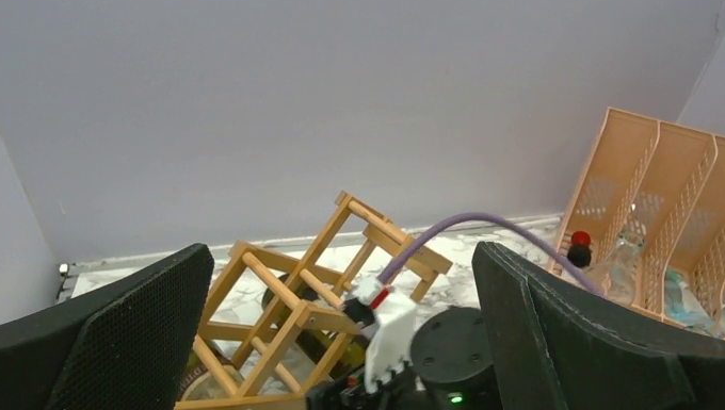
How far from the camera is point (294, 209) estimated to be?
841 millimetres

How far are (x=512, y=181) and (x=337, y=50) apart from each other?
45.7 cm

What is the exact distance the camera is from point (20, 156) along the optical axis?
666mm

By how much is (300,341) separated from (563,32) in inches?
25.08

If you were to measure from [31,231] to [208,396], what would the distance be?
444 millimetres

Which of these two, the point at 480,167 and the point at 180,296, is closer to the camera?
the point at 180,296

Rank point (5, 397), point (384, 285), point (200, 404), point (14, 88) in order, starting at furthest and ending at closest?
1. point (14, 88)
2. point (200, 404)
3. point (384, 285)
4. point (5, 397)

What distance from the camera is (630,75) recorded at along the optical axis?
2.747ft

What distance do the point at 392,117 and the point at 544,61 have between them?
0.28 meters

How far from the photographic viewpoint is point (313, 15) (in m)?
0.64

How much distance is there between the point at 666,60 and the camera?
835 mm

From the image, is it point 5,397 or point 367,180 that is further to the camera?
point 367,180

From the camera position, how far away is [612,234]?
85.1 cm

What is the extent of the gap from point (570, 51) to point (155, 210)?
2.470 feet

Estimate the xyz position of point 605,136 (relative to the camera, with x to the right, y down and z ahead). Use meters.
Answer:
(0.429, -0.120, 0.807)

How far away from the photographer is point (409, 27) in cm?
68.5

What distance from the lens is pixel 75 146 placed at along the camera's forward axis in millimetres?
676

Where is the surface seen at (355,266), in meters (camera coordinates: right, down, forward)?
(-0.010, 0.089, 0.667)

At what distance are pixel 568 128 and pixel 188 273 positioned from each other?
885 mm

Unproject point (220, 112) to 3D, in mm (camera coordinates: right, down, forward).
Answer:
(-216, -141, 697)

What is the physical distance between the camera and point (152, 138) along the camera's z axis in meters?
0.70

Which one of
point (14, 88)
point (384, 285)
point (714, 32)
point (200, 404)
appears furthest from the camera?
point (714, 32)

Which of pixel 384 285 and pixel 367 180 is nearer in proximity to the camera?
pixel 384 285
